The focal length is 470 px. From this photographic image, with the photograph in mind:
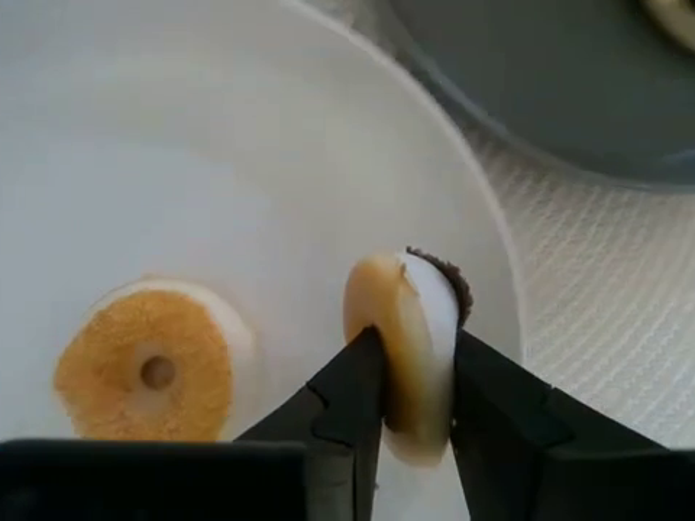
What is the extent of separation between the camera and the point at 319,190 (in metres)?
0.14

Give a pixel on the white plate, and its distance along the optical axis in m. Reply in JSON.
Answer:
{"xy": [103, 172], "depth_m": 0.131}

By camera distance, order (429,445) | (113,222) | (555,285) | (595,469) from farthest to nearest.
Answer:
(555,285) > (113,222) > (429,445) > (595,469)

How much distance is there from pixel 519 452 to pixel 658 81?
0.15 m

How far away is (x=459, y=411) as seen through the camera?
0.275ft

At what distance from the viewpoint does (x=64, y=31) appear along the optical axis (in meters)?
0.12

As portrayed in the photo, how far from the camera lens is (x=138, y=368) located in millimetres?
108

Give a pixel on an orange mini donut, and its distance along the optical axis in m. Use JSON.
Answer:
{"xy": [154, 372], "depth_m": 0.109}

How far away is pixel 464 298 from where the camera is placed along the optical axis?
93mm

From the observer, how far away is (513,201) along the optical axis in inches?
5.96

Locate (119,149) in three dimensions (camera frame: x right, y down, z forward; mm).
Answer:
(-64, -31, 132)

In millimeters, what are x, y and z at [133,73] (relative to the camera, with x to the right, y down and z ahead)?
(-59, -52, 130)

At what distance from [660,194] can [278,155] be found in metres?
0.13

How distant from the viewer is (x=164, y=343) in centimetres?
10.9

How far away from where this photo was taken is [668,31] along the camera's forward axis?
0.15 meters

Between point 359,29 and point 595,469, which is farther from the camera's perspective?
point 359,29

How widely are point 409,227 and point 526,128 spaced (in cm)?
5.1

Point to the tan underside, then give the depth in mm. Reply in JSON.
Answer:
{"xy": [391, 368], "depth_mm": 86}

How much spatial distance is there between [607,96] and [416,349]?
123 millimetres

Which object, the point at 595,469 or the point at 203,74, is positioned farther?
the point at 203,74
